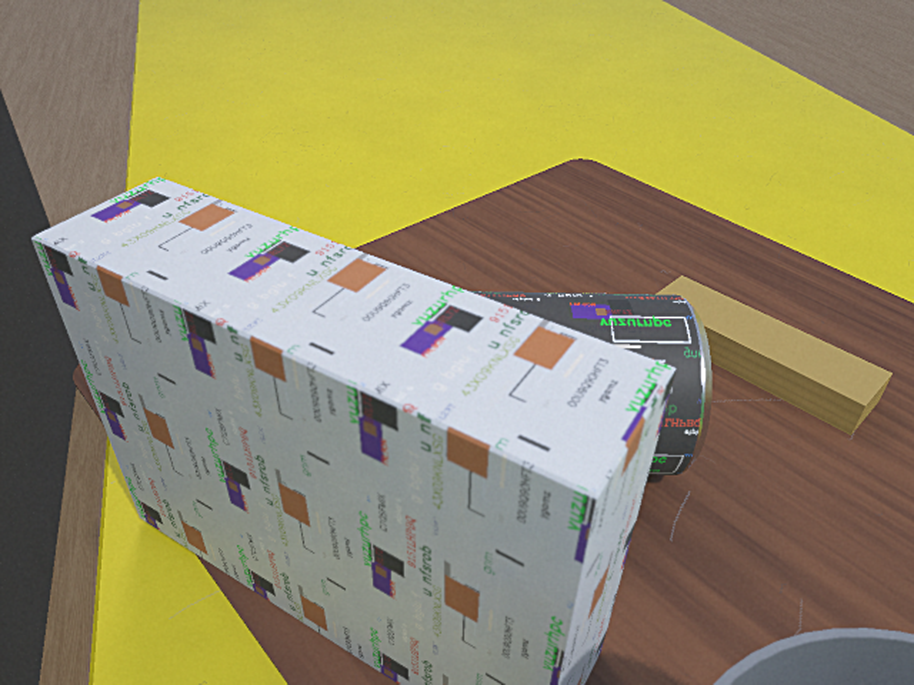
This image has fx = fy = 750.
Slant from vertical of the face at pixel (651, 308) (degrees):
85
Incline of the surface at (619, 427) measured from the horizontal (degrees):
0
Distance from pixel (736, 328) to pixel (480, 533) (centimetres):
24.4
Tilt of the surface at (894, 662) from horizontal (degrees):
90
